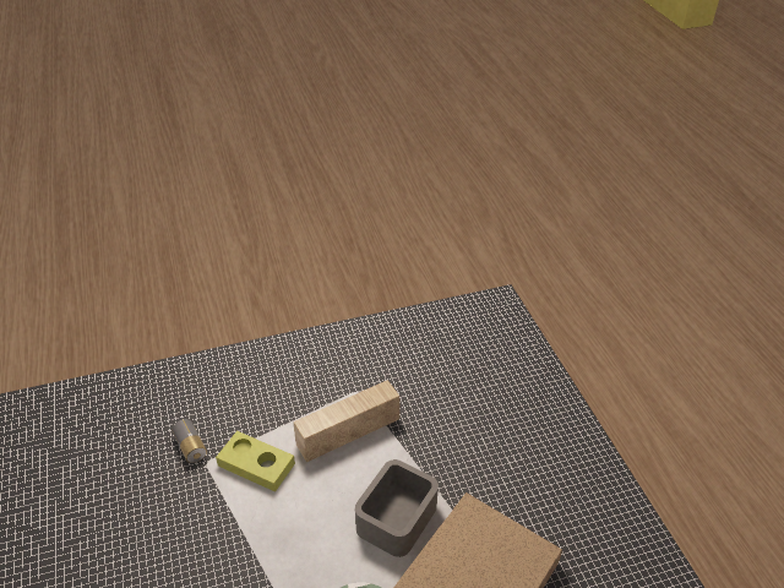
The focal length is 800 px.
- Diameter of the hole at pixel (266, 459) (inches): 0.9
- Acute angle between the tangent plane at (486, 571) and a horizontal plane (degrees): 0
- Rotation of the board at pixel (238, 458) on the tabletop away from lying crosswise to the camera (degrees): 26
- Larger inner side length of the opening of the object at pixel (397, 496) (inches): 2.8
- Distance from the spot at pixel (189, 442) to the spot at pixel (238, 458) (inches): 2.5
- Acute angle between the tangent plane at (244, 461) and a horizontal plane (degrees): 1
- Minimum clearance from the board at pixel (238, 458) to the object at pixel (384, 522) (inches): 4.1
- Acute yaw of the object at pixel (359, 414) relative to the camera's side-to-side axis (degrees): 30
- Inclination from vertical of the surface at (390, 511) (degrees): 90
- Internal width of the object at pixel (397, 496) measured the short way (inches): 2.1
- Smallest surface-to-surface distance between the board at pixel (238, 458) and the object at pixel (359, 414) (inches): 0.5
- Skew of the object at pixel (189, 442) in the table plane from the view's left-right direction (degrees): 59
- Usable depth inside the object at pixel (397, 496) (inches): 1.4
